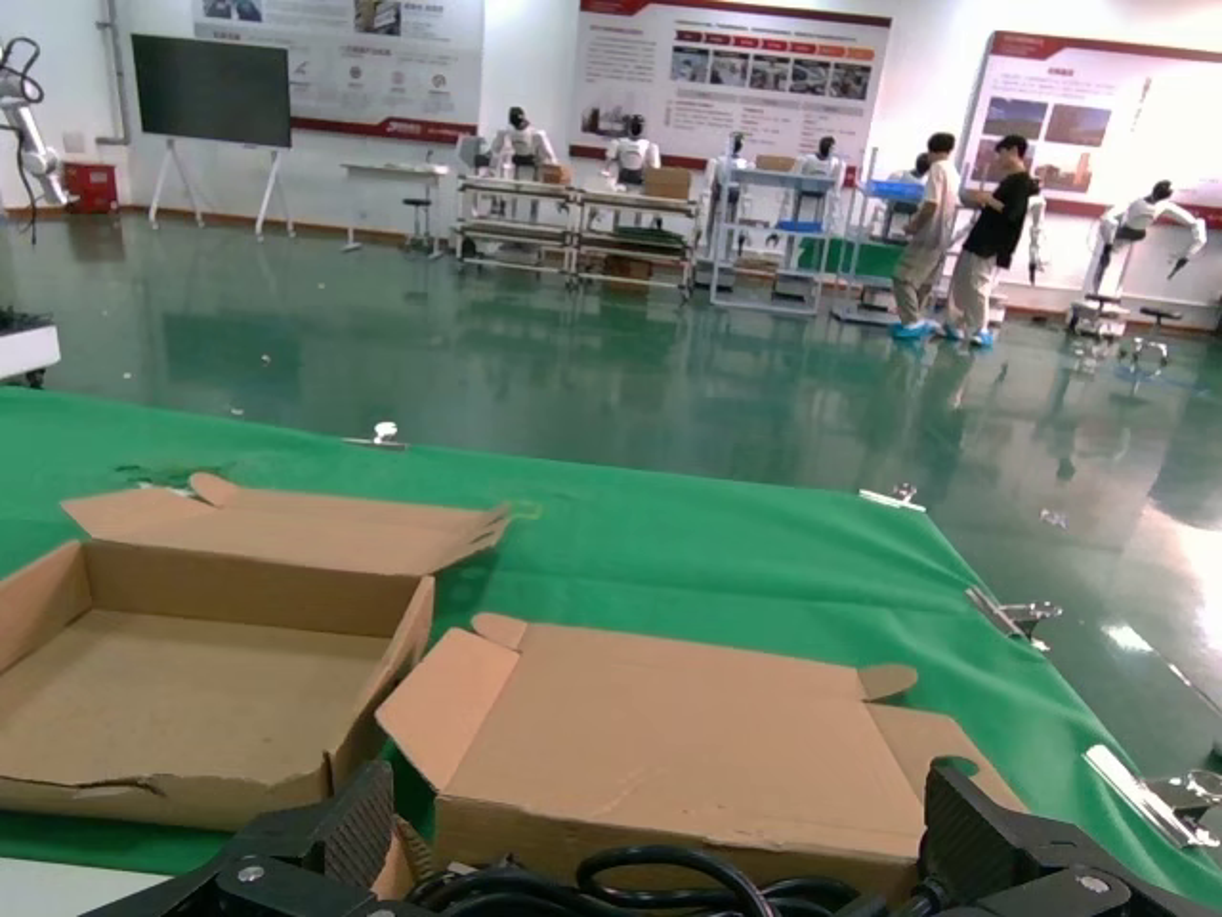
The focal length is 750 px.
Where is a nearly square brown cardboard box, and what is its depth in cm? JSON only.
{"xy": [201, 658], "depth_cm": 47.7}
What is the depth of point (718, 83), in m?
6.092
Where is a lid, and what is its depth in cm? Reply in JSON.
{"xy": [281, 526], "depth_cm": 62.0}
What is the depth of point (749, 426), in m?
3.692
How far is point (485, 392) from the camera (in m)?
3.707
